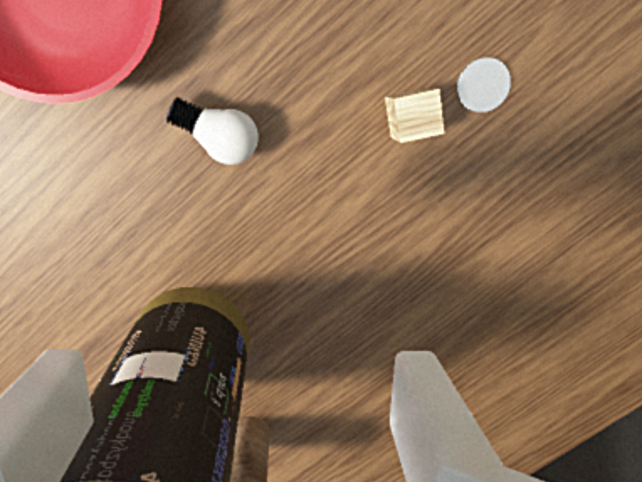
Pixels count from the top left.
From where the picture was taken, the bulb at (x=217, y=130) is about 169 mm away.
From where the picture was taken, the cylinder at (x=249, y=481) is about 207 mm away.
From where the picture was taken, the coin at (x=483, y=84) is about 189 mm away.
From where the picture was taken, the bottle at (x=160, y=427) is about 133 mm away.
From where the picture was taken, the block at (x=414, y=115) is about 176 mm away.
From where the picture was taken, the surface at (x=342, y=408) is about 246 mm away.
